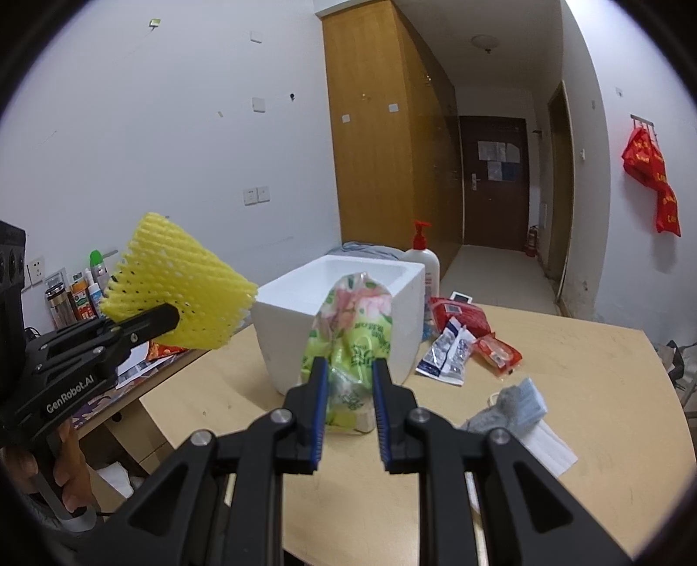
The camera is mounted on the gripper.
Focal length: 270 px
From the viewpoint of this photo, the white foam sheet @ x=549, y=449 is 0.2 m away.
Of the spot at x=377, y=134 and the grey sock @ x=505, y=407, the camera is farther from the spot at x=377, y=134.
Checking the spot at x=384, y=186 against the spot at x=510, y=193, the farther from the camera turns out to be the spot at x=510, y=193.
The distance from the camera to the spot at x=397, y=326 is 0.3 m.
